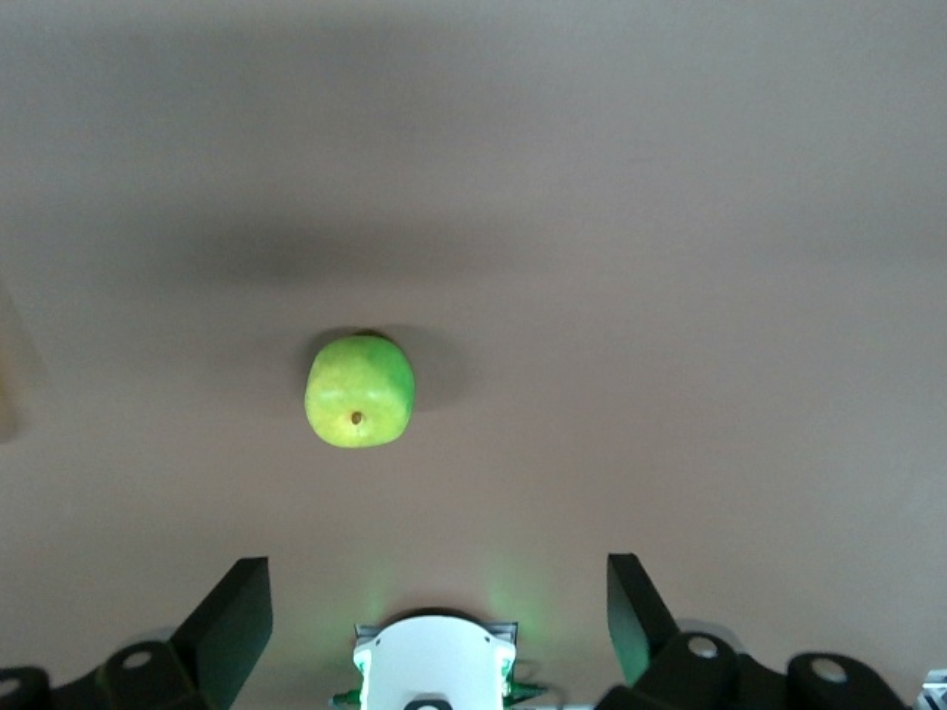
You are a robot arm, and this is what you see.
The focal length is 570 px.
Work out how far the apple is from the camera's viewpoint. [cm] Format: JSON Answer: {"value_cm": 38.4}
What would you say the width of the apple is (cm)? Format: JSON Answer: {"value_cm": 7.5}
